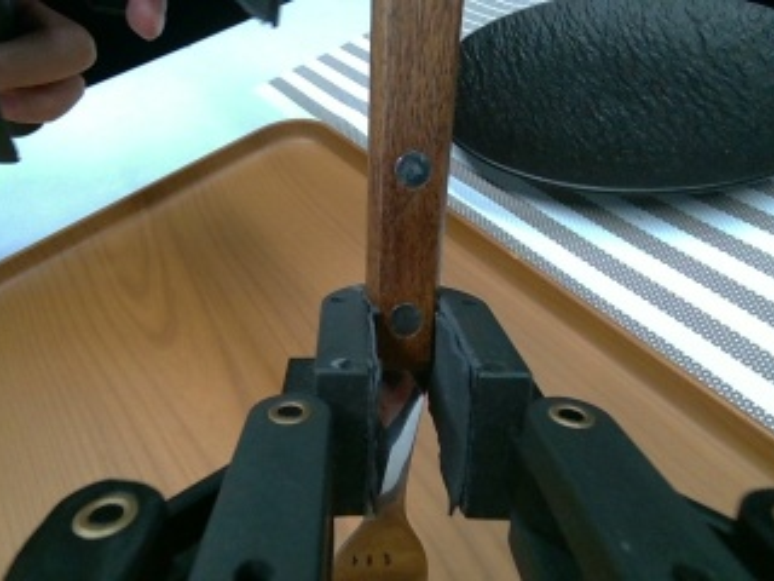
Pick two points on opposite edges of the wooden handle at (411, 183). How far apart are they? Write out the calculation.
Physical size ≈ 1.2 cm
Endpoints: (369, 181), (446, 186)
Size in pixels = √((446 - 369)² + (186 - 181)²) = 77 px
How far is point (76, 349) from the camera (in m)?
0.252
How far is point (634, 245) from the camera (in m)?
0.235
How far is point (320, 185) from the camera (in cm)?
30.0
